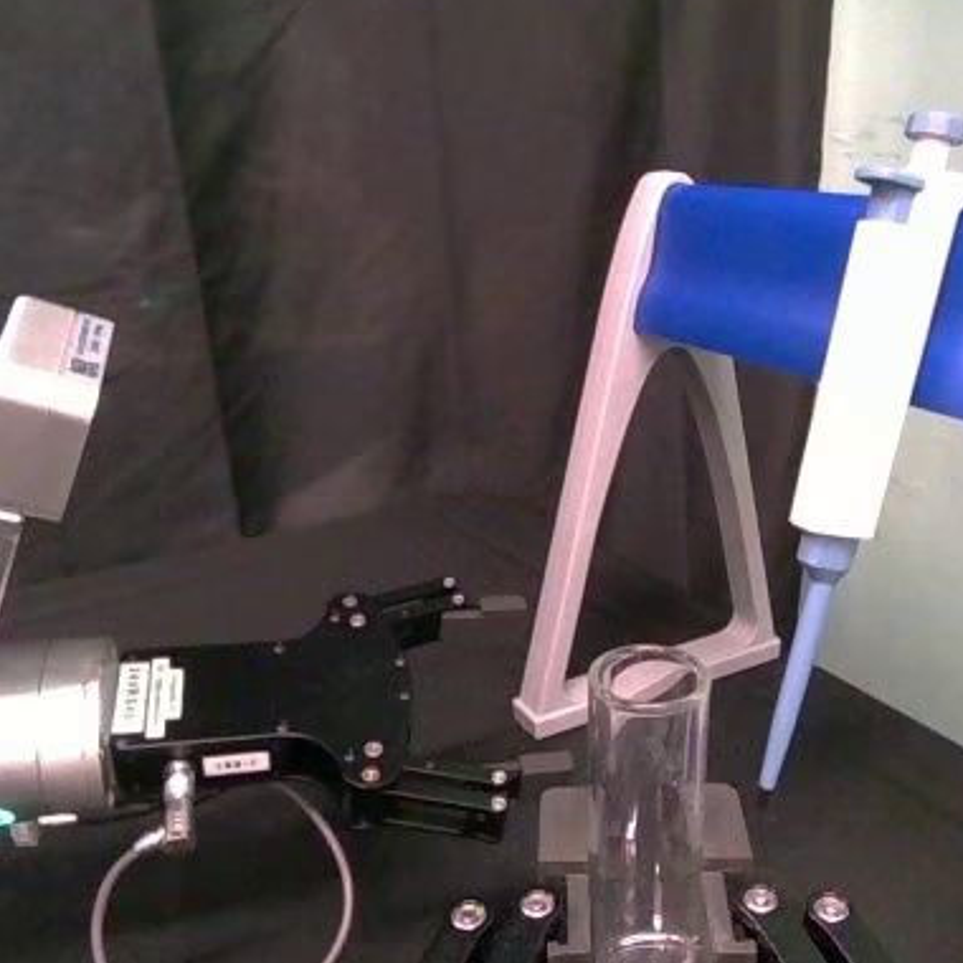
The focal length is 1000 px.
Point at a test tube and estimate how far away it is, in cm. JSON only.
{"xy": [647, 688], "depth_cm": 13.9}
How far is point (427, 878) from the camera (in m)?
0.42
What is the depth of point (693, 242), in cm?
43.5
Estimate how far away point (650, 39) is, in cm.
74.4
